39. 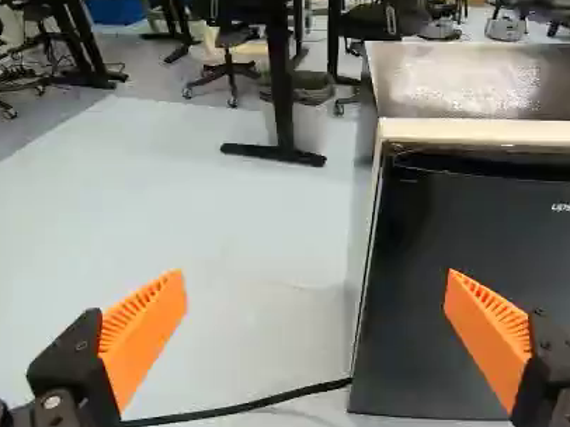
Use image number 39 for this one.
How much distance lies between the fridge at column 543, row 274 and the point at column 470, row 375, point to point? ~33.5 cm
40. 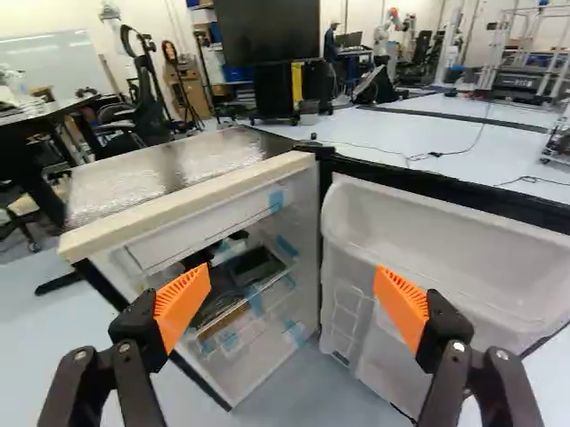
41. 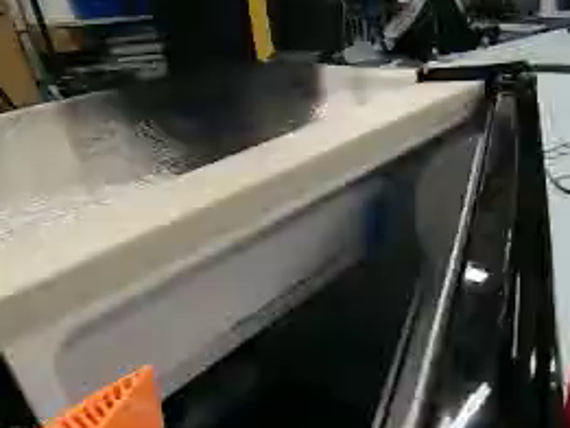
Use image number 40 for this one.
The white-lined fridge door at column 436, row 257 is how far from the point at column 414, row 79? ~782.2 cm
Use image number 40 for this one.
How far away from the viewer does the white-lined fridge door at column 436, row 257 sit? ~37.3 cm
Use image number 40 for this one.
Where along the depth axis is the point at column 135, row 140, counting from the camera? ~131.7 cm
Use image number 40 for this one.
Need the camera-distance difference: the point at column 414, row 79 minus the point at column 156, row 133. ~462.5 cm
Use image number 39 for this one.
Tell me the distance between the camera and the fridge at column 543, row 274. ~43.0 cm
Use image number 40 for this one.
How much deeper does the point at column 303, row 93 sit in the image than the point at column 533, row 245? ~407.6 cm
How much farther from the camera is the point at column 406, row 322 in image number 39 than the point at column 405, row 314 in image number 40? 41.7 cm
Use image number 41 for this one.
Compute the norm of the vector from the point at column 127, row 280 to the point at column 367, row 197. ~31.1 cm
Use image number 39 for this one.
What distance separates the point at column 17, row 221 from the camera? ~157.8 cm
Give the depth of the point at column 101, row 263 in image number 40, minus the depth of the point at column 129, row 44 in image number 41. -458.9 cm
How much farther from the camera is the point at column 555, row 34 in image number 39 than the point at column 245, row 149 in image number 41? 293.1 cm
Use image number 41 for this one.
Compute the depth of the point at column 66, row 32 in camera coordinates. ~495.1 cm
